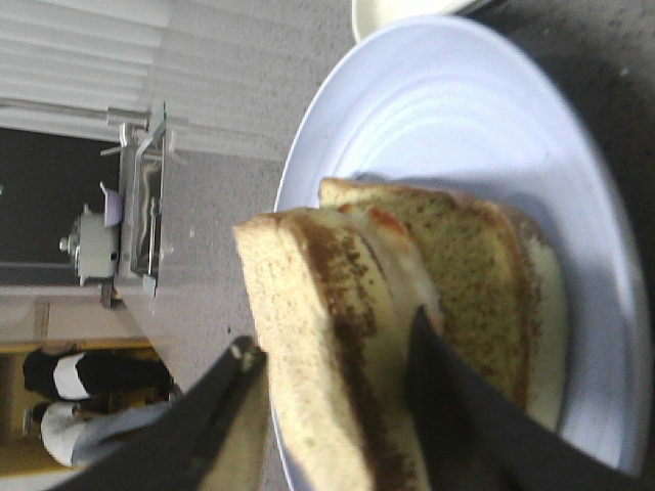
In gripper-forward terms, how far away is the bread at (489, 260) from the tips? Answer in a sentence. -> Only counting the approach direction, the bread at (489, 260) is forward of the fingertip plane by 4 cm.
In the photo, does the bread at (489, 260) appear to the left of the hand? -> No
